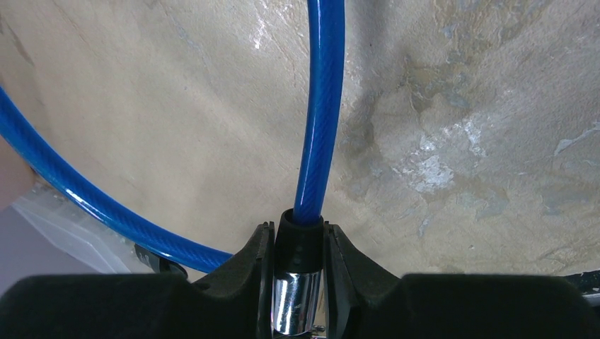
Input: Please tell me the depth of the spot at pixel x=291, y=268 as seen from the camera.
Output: Approximately 0.129m
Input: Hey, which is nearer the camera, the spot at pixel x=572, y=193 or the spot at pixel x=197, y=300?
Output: The spot at pixel x=197, y=300
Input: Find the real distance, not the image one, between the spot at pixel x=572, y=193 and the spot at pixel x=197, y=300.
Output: Approximately 0.154m
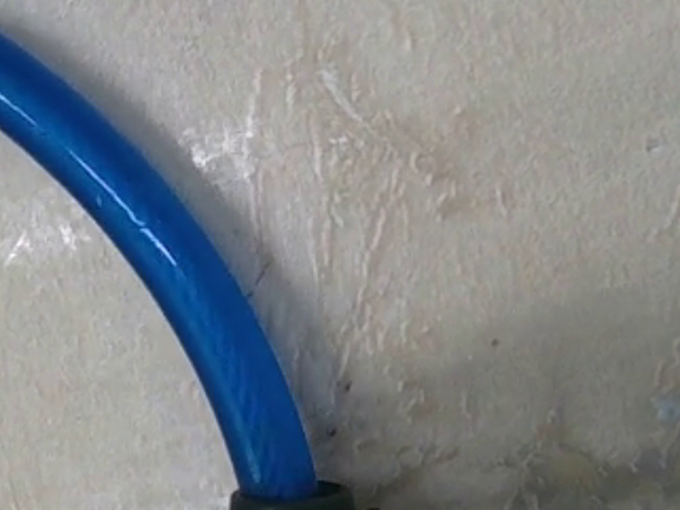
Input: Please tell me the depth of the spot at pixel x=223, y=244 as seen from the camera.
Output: Approximately 0.153m
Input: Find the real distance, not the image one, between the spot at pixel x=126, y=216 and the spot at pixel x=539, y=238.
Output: Approximately 0.063m
